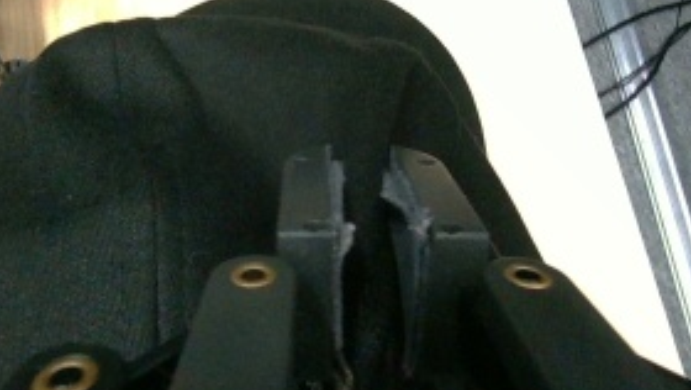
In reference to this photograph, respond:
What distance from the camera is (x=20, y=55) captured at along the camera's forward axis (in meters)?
0.341

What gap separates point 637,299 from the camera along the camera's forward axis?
0.416 meters

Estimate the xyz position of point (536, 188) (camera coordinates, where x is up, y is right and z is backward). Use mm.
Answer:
(5, 142, -412)

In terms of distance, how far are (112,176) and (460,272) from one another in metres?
0.103

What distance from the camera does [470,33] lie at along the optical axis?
1.389 ft

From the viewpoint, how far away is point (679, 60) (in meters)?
1.285

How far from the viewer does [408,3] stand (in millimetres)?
415

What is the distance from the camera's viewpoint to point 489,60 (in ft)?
1.389

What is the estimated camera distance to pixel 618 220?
0.424 metres

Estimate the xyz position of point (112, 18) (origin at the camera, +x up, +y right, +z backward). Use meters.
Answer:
(0.124, -0.164, -0.361)

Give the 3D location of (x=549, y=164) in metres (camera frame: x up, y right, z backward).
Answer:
(0.024, 0.154, -0.419)

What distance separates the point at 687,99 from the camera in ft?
4.163

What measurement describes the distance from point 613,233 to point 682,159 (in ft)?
3.225

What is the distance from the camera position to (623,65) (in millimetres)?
1233

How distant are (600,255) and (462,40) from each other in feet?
0.630

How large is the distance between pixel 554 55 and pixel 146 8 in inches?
12.49
